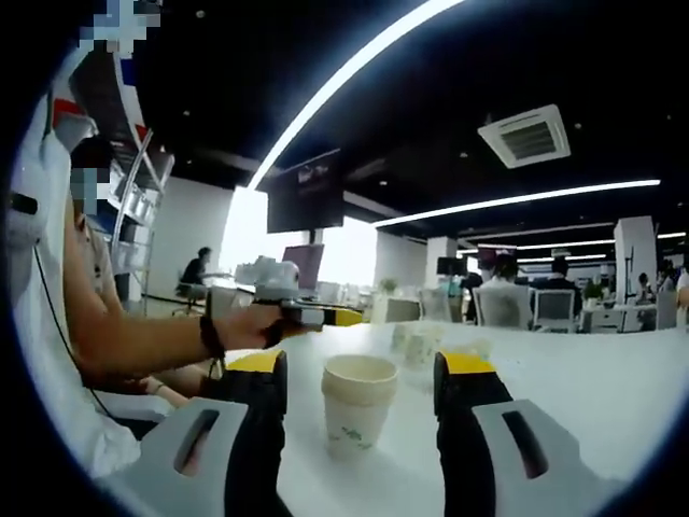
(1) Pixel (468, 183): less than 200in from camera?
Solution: yes
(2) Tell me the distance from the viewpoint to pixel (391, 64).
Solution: Relative to the camera, pixel (391, 64) sits at a depth of 1653mm.
